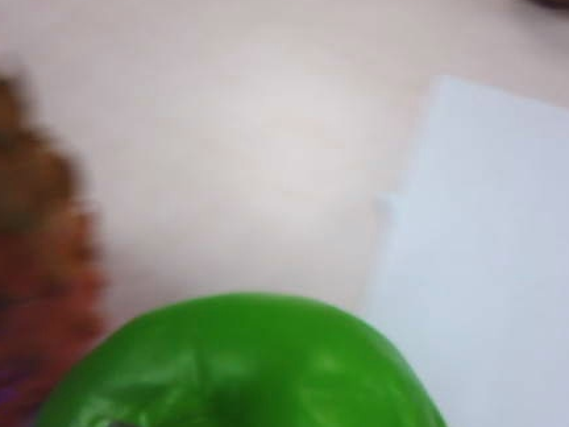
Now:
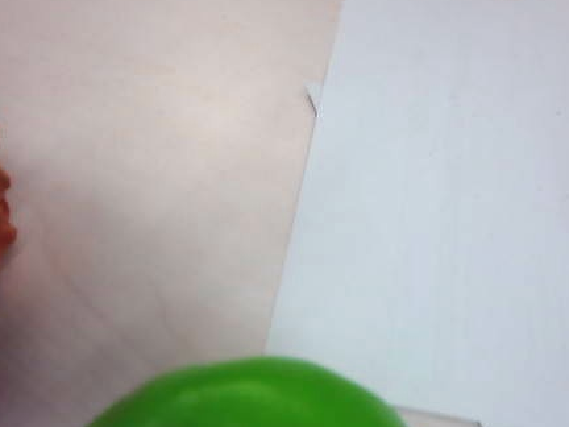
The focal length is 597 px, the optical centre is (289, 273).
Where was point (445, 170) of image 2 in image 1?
[507, 299]
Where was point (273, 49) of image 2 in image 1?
[357, 152]
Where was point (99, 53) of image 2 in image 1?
[197, 141]
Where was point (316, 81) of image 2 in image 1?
[394, 189]
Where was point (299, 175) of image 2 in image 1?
[364, 287]
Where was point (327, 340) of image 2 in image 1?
out of view
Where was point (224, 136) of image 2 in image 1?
[299, 238]
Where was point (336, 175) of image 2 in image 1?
[399, 291]
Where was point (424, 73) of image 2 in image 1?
[501, 192]
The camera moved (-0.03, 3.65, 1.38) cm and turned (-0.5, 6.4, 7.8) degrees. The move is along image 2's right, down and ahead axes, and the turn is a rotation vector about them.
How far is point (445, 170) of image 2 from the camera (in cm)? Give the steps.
In image 1: (507, 299)
Lens distortion: small
With the camera's turn undone = (507, 299) rotated by (0.5, -6.4, -7.8) degrees = (435, 269)
Shift in y = 269 - 170 = 99 px
Pixels from centre = 269 - 273 = -4 px
Depth = (focal length * move down - pixels from centre * move ahead) / shift = (597 * 3.65 - (-4) * 1.38) / 99 = (2179.05 - (-5.52)) / 99 = 2184.57 / 99 = 22.1 cm
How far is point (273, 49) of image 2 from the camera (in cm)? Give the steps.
In image 1: (357, 152)
Lens distortion: small
With the camera's turn undone = (357, 152) rotated by (0.5, -6.4, -7.8) degrees = (273, 144)
Shift in y = 144 - 49 = 95 px
Pixels from centre = 144 - 273 = -129 px
Depth = (focal length * move down - pixels from centre * move ahead) / shift = (597 * 3.65 - (-129) * 1.38) / 95 = (2179.05 - (-178.02)) / 95 = 2357.07 / 95 = 24.8 cm
